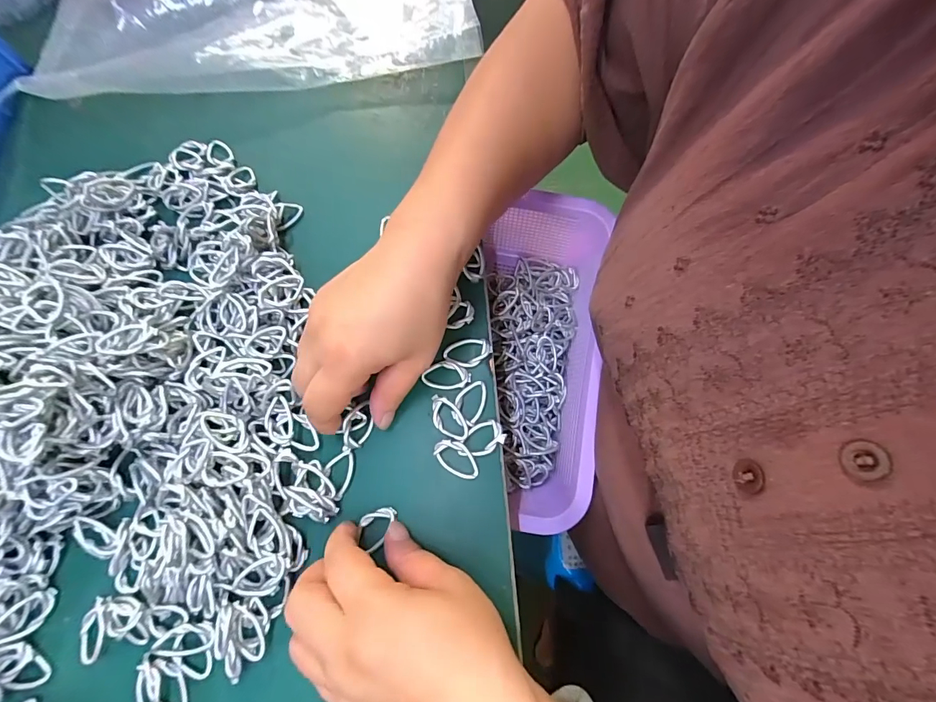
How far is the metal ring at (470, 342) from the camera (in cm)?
28.2
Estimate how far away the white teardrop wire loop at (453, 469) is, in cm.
26.0
